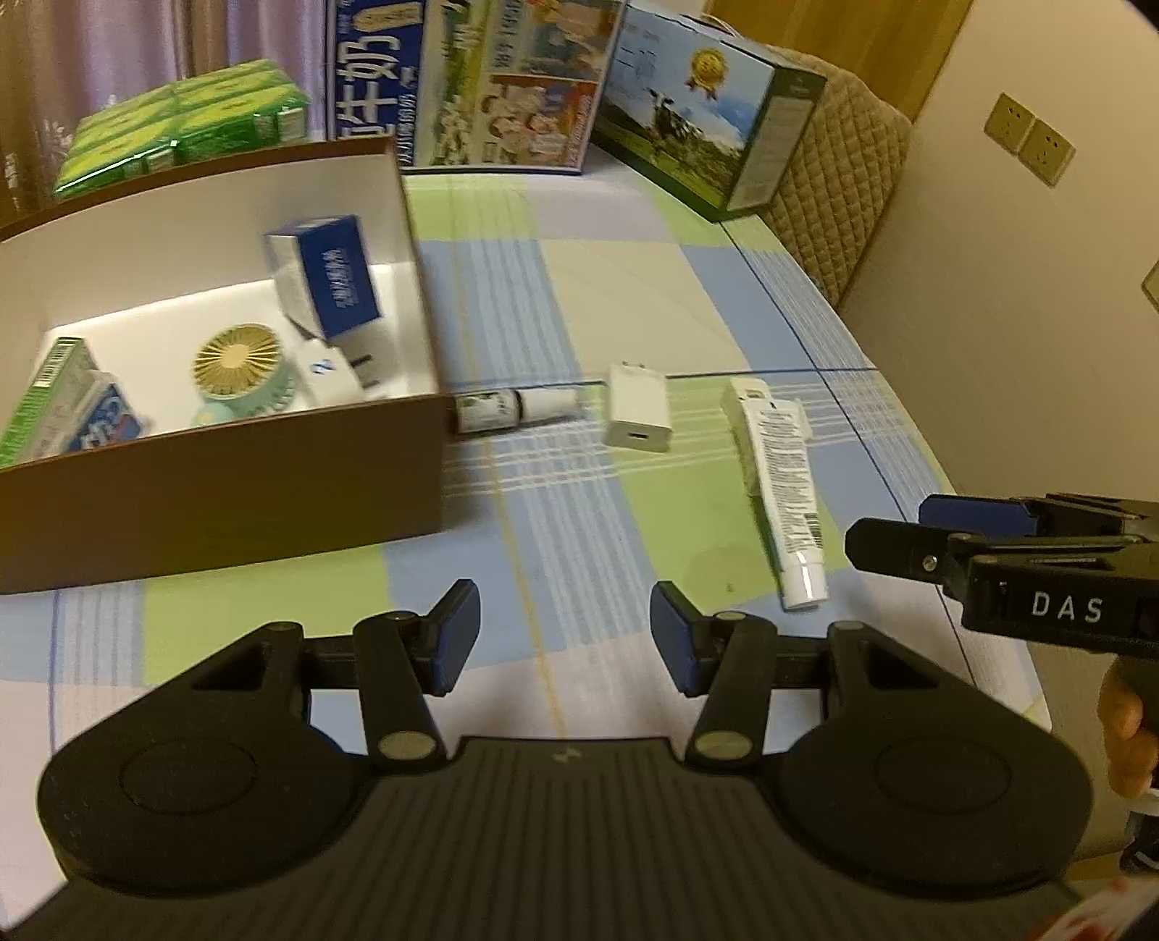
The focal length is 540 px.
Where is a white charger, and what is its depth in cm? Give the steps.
Pixel: (638, 417)
Edge pixels: (606, 407), (669, 408)
Size in the image = √((669 - 606)² + (408 - 407)²) = 63 px
Actual size ≈ 4.2 cm
Depth = focal length × actual size / size in the image = 540 × 4.2 / 63 = 36.0 cm
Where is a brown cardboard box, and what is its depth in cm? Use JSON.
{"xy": [218, 500], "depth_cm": 20.2}
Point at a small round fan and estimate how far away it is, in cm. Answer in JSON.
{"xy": [236, 366], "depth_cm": 28.6}
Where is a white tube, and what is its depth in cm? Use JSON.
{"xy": [779, 486], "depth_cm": 32.1}
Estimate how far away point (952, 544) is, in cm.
13.8
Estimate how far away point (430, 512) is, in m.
0.272
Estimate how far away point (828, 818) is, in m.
0.044
